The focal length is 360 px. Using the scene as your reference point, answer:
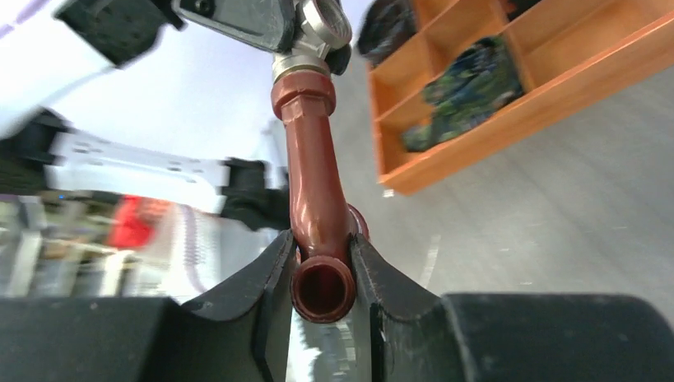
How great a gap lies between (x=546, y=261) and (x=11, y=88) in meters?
0.486

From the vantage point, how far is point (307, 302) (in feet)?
0.374

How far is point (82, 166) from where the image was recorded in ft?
1.319

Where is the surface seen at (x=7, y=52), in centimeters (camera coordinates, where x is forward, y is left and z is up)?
(29.3, 27.8, 11.7)

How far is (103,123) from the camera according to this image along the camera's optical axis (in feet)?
2.305

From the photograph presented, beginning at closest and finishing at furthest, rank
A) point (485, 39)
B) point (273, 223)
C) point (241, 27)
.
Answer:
point (241, 27) → point (485, 39) → point (273, 223)

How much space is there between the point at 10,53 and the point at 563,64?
486 millimetres

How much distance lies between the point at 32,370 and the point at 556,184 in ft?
1.144

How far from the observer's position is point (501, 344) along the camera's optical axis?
31 millimetres

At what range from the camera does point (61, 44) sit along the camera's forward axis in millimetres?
279

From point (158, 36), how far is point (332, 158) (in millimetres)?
225

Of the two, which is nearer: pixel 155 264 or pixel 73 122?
pixel 73 122

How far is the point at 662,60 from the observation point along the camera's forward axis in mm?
264

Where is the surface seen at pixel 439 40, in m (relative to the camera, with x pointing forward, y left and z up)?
(0.431, -0.123, 0.180)

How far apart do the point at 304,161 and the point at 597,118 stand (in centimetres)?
28.3

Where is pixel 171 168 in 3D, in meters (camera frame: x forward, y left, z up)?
(0.449, 0.212, 0.029)

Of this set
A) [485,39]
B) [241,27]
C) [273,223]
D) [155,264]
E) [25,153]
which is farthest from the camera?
[155,264]

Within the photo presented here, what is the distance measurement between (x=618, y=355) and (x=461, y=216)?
35.3 centimetres

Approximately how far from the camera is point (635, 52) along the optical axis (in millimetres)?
256

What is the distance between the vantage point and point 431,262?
37.7 centimetres

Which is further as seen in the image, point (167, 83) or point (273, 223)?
point (167, 83)

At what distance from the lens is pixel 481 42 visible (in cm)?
33.1

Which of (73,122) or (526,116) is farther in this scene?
(73,122)
